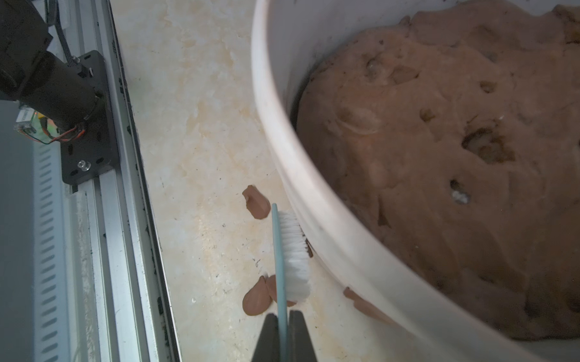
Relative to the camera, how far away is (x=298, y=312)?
83mm

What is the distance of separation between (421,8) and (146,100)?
32.1cm

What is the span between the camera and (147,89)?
0.992 feet

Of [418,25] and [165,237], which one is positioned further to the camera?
[165,237]

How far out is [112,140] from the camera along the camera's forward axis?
273mm

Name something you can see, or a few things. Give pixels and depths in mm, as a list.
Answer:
- rail (133, 255): 230 mm

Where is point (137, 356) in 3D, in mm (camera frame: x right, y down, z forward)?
(-148, 159, 195)

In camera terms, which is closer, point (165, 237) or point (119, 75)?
point (165, 237)

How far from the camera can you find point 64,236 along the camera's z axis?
241 mm

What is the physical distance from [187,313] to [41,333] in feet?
0.539

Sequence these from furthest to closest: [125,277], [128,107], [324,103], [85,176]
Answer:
1. [128,107]
2. [85,176]
3. [125,277]
4. [324,103]

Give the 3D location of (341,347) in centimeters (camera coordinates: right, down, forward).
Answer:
(4.4, 13.5, 18.5)

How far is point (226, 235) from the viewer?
0.225 m

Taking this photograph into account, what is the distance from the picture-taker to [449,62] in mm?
120

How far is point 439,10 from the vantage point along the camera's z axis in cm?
13.5

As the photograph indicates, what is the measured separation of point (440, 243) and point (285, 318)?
69 millimetres

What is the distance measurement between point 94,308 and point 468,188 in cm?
33.0

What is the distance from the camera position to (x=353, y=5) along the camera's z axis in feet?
0.432
